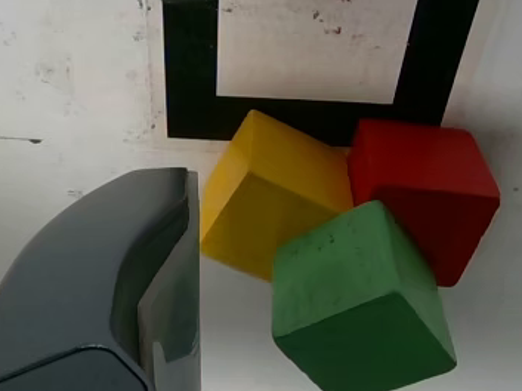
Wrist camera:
Input: In the real world, how wide is the red block? Tell me briefly.
Output: Measured across, the red block comes to 5.4 cm.
Input: Taking depth into account, what's the distance between the yellow cube seen at x=278, y=181 and the red block seen at x=429, y=174? Use a full sentence.
Output: The estimated distance from the red block seen at x=429, y=174 to the yellow cube seen at x=278, y=181 is 4.6 cm.
